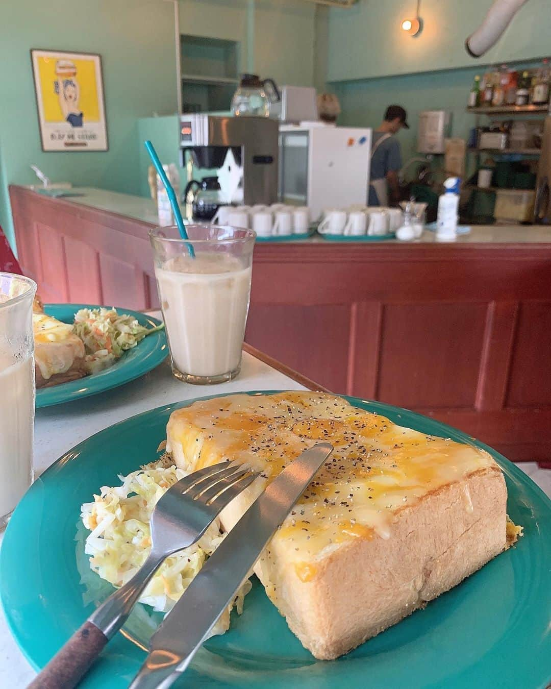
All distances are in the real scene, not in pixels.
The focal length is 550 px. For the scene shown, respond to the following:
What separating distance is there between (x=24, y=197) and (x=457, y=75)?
5.02m

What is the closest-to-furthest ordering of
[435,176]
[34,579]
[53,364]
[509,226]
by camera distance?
[34,579]
[53,364]
[509,226]
[435,176]

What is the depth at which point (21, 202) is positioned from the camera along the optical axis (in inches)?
218

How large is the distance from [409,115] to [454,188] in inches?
190

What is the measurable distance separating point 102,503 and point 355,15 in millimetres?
7707

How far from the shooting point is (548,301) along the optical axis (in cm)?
278

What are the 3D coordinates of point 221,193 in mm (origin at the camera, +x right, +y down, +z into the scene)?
(-344, -959, 3475)

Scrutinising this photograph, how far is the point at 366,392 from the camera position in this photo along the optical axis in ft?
9.59

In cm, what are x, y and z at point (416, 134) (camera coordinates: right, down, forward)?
(181, -270, 707)

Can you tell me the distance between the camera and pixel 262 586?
1.97 feet

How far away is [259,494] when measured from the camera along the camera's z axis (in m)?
0.62

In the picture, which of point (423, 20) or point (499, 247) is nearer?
point (499, 247)

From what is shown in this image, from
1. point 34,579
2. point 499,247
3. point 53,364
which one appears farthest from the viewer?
point 499,247

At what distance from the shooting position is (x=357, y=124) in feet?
25.5

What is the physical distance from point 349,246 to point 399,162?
336 centimetres

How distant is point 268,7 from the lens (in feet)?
21.8

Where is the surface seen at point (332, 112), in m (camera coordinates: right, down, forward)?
(0.69, -2.81, 6.63)

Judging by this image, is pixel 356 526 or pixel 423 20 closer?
pixel 356 526

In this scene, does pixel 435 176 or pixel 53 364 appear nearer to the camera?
pixel 53 364

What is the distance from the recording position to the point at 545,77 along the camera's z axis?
18.1ft

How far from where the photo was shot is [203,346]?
3.62 ft

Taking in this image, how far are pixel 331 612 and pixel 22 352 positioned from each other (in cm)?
47

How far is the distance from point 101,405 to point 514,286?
2.33 m
